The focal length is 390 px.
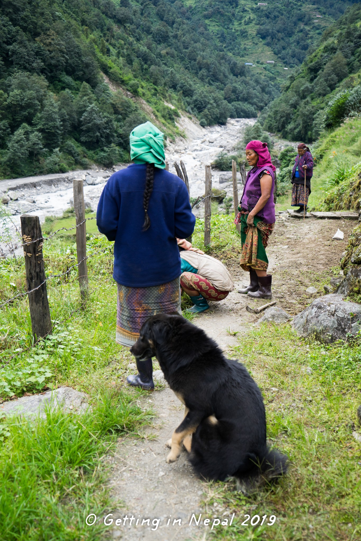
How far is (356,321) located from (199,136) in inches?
2473

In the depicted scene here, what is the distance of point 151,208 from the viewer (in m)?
2.52

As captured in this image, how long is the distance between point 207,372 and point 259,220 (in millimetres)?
3065

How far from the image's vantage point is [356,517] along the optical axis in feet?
6.20

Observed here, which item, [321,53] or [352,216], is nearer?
[352,216]

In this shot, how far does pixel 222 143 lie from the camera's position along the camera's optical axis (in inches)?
2068

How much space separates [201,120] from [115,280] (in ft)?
234

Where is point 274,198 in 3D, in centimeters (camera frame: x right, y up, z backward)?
(360, 274, -1483)

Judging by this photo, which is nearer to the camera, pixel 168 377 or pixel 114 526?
pixel 114 526

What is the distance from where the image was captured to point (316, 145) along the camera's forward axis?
2280cm

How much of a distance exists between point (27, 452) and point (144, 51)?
83.5 meters

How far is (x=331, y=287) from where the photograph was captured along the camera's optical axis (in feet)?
16.3

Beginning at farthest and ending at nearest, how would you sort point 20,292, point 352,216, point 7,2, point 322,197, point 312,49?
point 312,49 → point 7,2 → point 322,197 → point 352,216 → point 20,292

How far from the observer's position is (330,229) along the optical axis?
8.42 meters

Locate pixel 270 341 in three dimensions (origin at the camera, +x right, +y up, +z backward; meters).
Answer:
(0.89, -0.70, -3.86)

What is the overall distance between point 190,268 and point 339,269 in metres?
2.65

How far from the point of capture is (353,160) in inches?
539

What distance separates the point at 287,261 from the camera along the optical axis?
689 cm

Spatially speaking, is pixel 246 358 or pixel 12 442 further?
pixel 246 358

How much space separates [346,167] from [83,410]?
499 inches

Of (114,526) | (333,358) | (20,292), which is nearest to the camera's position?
(114,526)

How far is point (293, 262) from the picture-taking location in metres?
6.70

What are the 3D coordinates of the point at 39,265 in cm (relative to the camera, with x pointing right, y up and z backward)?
(-118, 4, -327)
